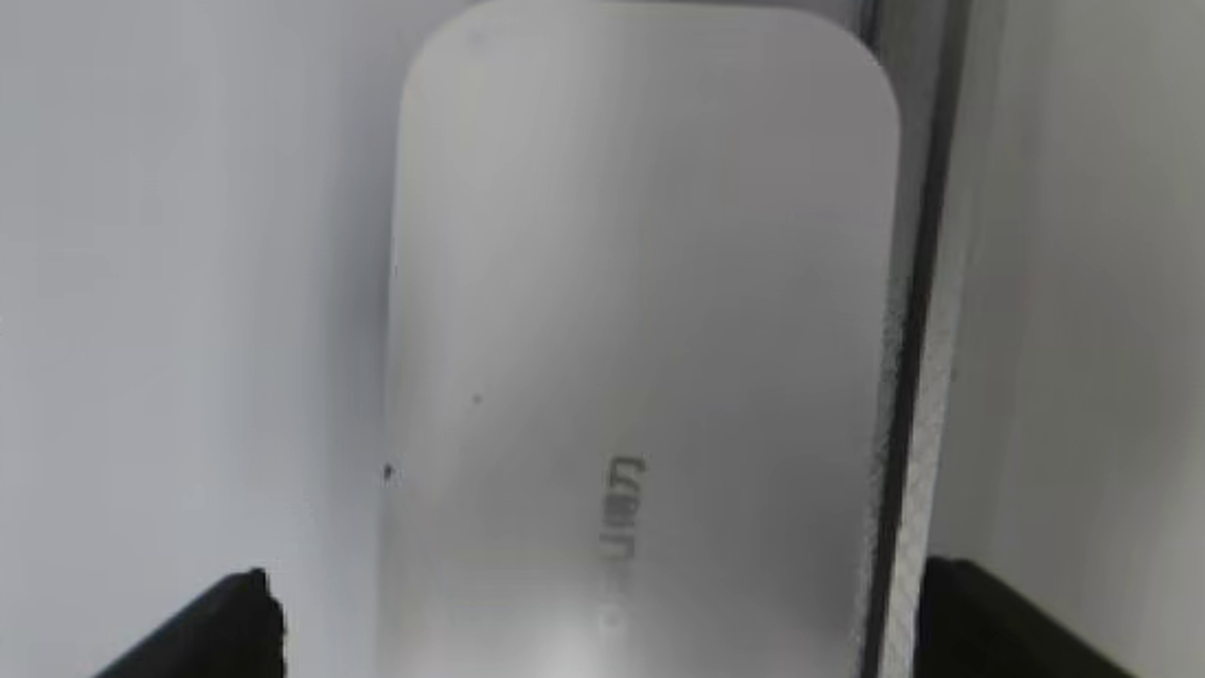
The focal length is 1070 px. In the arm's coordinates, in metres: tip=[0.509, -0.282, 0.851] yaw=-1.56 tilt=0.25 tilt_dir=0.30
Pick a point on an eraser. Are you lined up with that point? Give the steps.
Eraser: at (633, 475)
Where the gripper would land: (600, 585)
Error right in the picture ~ 0.004 m
Error up in the picture ~ 0.014 m
Picture right, in the arm's axes = (cos(yaw), sin(yaw)) = (cos(-1.56), sin(-1.56)) = (0.011, -1.000)
Picture up, in the arm's axes = (-sin(yaw), cos(yaw)) = (1.000, 0.011)
Move = error right * picture right + error up * picture up = 0.004 * (0.011, -1.000) + 0.014 * (1.000, 0.011) = (0.014, -0.004) m
Target = tip + move = (0.509, -0.282) + (0.014, -0.004) = (0.523, -0.286) m
Distance to move = sqrt(0.014**2 + (-0.004)**2) = 0.015 m
Lined up (within 0.02 m)? 0.015 < 0.02, so yes
